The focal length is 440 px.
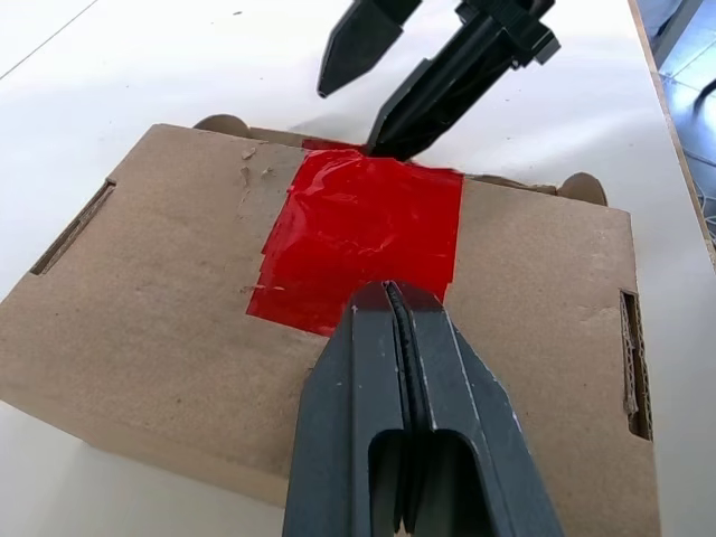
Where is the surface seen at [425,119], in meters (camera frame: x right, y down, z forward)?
(0.025, -0.055, 0.159)

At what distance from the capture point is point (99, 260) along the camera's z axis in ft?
0.38

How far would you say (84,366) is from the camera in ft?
0.32

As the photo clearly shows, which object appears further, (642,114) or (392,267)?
(642,114)

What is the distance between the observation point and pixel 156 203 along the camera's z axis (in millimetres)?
127

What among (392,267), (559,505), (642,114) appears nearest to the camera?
(559,505)

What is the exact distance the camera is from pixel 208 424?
88 mm

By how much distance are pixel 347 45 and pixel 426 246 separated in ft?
0.37

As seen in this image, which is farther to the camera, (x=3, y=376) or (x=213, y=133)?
(x=213, y=133)

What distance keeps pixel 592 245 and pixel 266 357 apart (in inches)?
3.56

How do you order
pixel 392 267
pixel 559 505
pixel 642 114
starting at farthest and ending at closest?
pixel 642 114 > pixel 392 267 > pixel 559 505

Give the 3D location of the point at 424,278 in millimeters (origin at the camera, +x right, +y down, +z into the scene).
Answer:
(17, 2, 110)

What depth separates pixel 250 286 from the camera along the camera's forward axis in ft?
0.35

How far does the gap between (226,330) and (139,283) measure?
28mm

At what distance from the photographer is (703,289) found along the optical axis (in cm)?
17.7

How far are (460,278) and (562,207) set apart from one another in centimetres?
4.2

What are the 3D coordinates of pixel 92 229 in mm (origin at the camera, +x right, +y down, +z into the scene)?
(-73, -11, 121)

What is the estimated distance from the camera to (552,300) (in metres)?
0.11

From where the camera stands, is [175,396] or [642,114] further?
[642,114]

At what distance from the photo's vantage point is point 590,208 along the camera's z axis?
0.13 meters

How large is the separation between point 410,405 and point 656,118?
27.1 cm

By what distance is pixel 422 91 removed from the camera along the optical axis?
154mm
